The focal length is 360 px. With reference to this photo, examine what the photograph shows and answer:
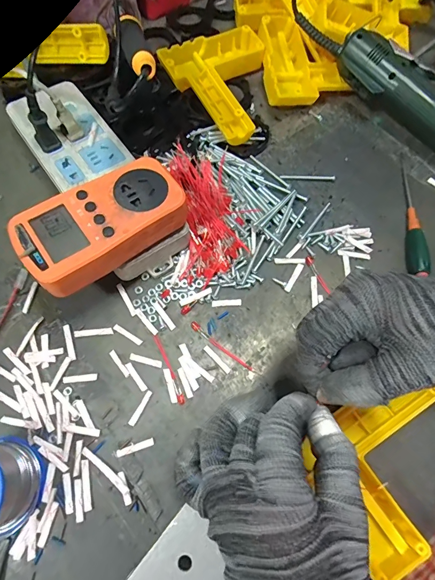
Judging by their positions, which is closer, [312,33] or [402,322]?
[402,322]

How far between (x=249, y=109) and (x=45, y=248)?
0.28m

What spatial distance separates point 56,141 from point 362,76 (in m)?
0.32

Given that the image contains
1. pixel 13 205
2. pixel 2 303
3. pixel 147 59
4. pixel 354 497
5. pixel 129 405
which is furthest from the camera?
pixel 13 205

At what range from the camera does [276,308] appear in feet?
1.06

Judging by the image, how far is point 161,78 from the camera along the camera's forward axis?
399 millimetres

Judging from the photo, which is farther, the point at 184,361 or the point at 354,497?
the point at 184,361

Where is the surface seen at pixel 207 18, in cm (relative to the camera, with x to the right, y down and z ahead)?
(-1.4, -35.3, 46.2)

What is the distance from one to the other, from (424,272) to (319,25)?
29.7 centimetres

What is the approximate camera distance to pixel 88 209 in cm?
27.1

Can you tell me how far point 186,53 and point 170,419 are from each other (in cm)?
39.8

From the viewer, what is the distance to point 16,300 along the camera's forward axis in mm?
321

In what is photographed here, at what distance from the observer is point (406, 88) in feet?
1.20

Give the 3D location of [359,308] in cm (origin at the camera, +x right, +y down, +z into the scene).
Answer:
(8.1, 1.1, 20.3)

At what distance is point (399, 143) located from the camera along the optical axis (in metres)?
0.40

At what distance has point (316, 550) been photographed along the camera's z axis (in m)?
0.16

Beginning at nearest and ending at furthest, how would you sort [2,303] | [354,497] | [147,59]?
1. [354,497]
2. [147,59]
3. [2,303]

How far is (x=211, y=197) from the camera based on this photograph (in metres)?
0.34

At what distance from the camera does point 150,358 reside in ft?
0.99

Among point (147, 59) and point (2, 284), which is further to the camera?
point (2, 284)

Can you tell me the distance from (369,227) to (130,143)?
10.21 inches

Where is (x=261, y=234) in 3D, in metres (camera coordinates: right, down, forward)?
(0.043, -0.054, 0.346)
